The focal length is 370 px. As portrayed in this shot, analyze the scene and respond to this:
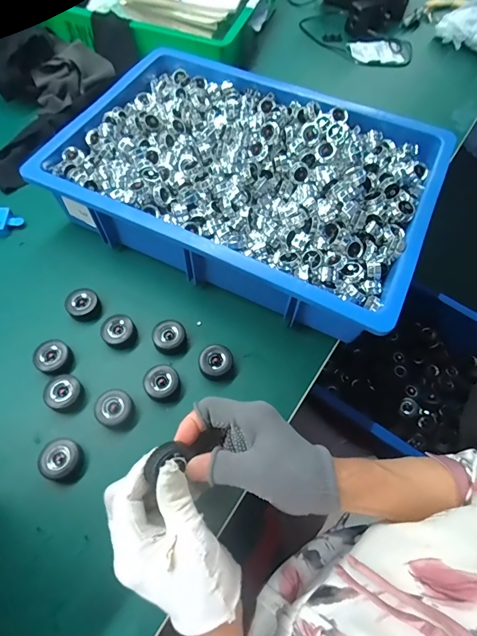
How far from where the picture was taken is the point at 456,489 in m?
0.348

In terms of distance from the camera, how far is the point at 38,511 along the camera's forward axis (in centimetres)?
35.0

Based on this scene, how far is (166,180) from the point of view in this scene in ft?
1.506

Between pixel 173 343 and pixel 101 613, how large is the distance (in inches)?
9.77

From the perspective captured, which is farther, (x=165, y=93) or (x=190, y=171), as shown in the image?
(x=165, y=93)

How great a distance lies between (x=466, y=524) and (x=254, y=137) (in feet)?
1.459

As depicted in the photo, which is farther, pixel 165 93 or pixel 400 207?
pixel 165 93

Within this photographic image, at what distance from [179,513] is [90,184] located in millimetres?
367

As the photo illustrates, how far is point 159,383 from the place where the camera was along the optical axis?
0.401 metres

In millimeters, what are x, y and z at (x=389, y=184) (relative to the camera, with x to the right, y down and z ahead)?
(169, -149, 417)

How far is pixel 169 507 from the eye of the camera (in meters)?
0.285

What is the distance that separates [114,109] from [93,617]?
0.556m

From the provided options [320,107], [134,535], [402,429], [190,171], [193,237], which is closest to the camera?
[134,535]

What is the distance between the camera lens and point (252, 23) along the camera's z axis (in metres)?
0.653

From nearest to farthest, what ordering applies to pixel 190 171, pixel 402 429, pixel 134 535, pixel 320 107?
pixel 134 535 < pixel 190 171 < pixel 320 107 < pixel 402 429

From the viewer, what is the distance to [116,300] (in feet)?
1.519

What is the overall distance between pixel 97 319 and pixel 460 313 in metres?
0.615

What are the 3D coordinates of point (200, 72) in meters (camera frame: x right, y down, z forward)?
(-0.056, -0.358, 0.544)

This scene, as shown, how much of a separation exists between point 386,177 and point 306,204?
10.0cm

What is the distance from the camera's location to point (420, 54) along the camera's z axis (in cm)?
71.1

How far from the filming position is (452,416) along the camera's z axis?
64.9cm

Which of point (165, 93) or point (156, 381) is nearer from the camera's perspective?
point (156, 381)

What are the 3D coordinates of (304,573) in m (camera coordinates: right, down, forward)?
(0.073, 0.280, 0.410)
